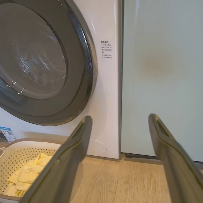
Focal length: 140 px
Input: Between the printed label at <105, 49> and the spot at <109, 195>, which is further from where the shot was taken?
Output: The spot at <109, 195>.
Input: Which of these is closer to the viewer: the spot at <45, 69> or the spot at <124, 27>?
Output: The spot at <124, 27>.
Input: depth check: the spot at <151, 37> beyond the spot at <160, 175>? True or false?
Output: False.
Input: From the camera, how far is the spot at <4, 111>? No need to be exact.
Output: 65 centimetres.
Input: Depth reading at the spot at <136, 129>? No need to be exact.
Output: 51 centimetres.
